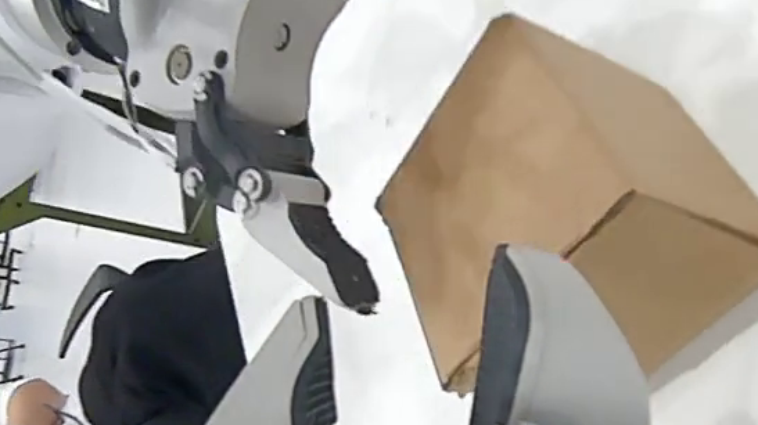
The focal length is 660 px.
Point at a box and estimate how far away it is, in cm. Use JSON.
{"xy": [545, 144], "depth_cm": 17.3}
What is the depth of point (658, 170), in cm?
16.8
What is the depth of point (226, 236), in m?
0.625
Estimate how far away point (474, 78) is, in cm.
20.1
